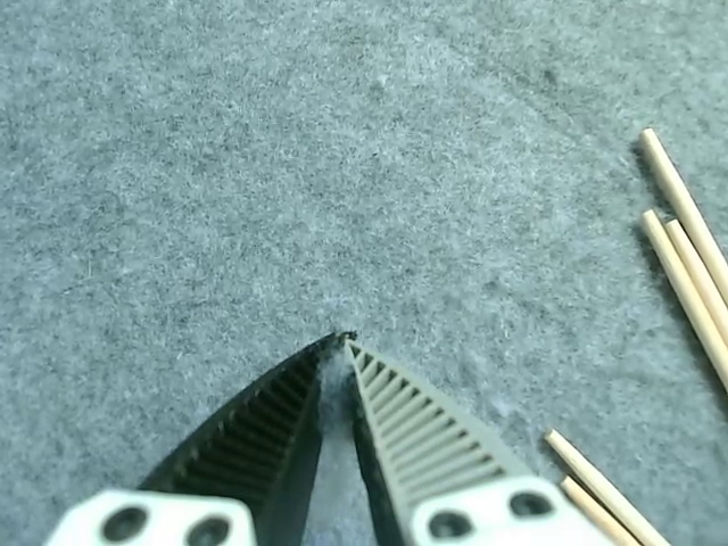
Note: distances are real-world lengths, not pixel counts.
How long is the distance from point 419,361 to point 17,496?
0.451ft

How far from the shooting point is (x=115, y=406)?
171 millimetres

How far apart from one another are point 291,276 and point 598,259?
0.338 feet

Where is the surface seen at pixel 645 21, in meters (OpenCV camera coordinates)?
(0.103, -0.092, 0.188)

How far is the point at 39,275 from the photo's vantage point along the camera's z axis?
182 mm

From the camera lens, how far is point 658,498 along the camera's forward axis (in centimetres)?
15.5

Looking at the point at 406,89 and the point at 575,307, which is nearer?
the point at 575,307

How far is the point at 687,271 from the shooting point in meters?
0.164

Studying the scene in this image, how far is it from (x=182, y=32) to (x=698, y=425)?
0.227 meters

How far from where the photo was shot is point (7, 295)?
0.181 metres

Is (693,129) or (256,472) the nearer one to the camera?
(256,472)

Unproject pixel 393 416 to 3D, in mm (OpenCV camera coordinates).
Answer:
(6, 29, 103)

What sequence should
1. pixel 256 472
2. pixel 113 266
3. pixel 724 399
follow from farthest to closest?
1. pixel 113 266
2. pixel 724 399
3. pixel 256 472

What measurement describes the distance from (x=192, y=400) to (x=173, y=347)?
1.9 centimetres

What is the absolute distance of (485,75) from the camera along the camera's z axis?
0.188 m

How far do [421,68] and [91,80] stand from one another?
12.6 cm

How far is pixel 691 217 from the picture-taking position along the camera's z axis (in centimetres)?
16.8

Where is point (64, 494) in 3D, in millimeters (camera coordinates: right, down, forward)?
(-96, 71, 165)

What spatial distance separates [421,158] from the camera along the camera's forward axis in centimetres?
18.2

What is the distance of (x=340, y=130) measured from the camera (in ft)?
0.613

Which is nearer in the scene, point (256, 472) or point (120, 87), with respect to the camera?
point (256, 472)

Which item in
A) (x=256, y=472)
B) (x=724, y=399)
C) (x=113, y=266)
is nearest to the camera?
(x=256, y=472)

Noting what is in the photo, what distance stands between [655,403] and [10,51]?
0.268m
